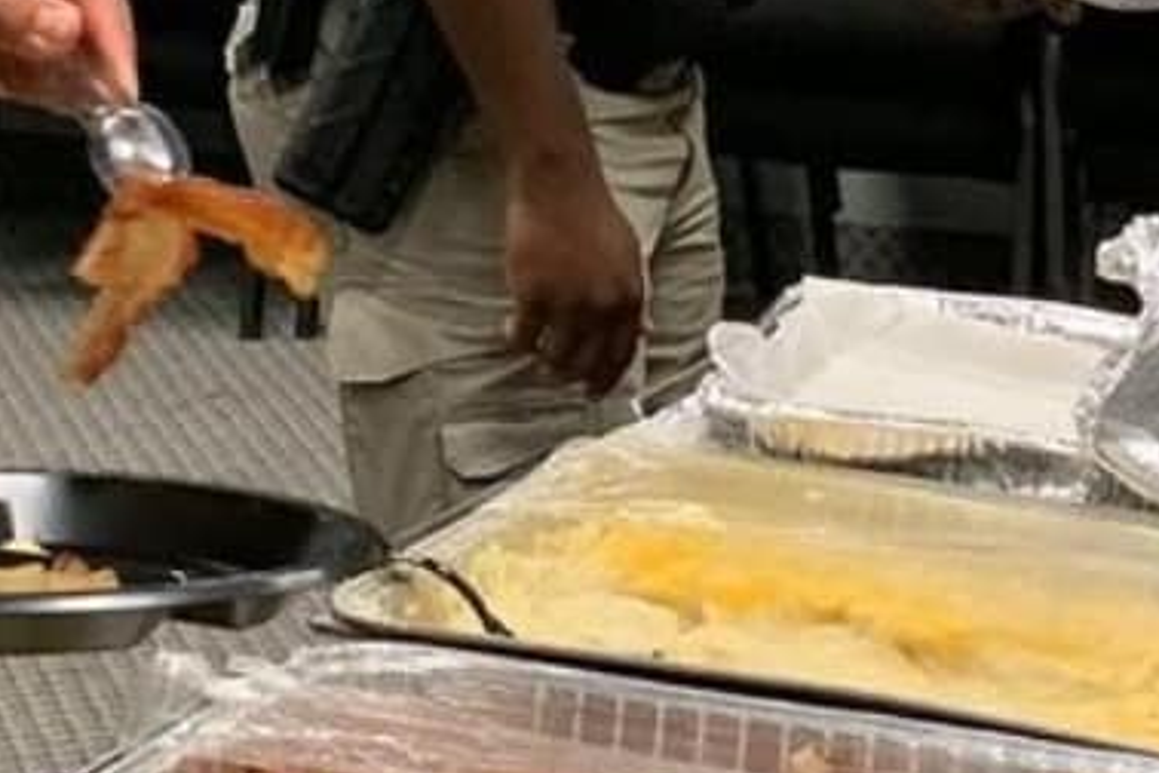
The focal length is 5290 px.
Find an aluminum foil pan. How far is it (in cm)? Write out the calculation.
Pixel: (915, 384)
Edge pixels: (712, 372), (1083, 394)
Size in pixels = √((1083 − 712)² + (394 − 372)²) = 372 px
Physical size ≈ 19.0 cm
Distance = focal length × physical size ÷ size in pixels = 5290 × 19.0 ÷ 372 = 270.2 cm
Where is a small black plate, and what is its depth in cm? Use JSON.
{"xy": [65, 519], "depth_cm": 191.8}
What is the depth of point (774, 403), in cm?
261.0
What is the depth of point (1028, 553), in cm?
239.6
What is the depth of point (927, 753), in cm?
211.2
